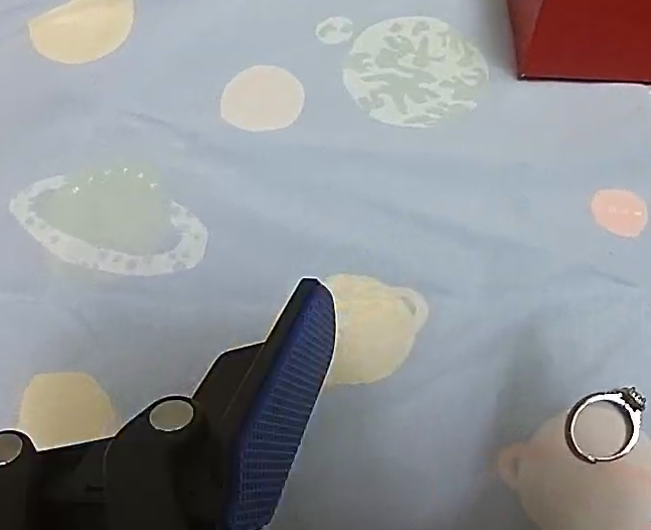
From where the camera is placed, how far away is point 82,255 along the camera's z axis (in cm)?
18.9

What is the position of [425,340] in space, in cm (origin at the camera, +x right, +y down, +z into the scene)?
(2.7, 2.1, 17.3)

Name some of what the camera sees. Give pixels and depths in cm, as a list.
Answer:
- stone setting (633, 399): 15.9 cm
- worktop (93, 60): 22.0 cm

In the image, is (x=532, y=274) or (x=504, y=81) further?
(x=504, y=81)

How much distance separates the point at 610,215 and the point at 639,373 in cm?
5.3

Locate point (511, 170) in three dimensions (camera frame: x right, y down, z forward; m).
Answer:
(0.060, -0.030, 0.193)

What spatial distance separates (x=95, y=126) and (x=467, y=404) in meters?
0.15

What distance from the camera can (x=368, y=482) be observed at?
15.9 centimetres

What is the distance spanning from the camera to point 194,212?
0.19m

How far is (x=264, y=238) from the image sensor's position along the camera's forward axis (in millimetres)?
189

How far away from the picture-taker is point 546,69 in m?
0.20

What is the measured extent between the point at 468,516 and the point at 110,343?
0.11m

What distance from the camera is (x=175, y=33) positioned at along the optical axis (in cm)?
22.4

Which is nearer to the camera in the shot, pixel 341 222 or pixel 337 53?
pixel 341 222

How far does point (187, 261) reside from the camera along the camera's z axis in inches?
7.36

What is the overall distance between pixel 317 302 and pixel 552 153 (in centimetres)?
11.5

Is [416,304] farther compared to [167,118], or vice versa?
[167,118]

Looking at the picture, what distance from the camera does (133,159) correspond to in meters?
0.20
